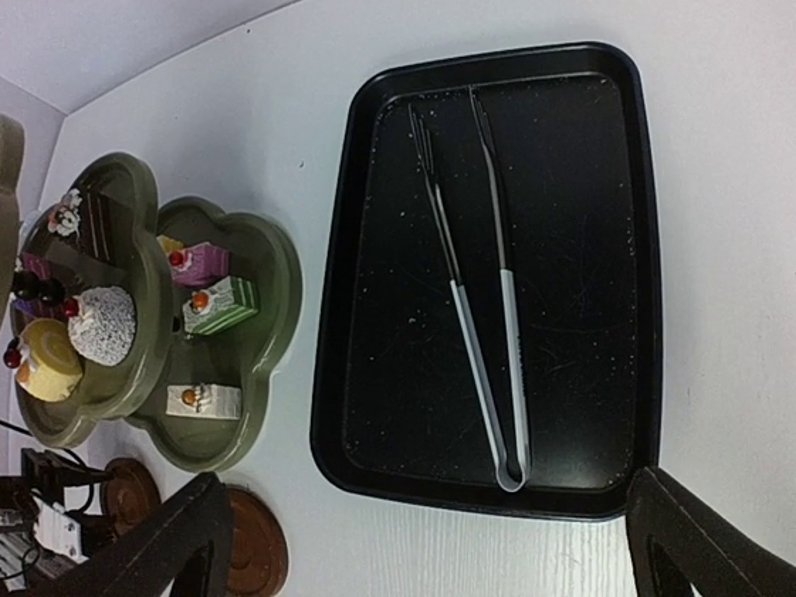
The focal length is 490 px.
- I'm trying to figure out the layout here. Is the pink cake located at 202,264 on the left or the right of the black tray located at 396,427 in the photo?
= left
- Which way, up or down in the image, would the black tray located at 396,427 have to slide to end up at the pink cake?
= up
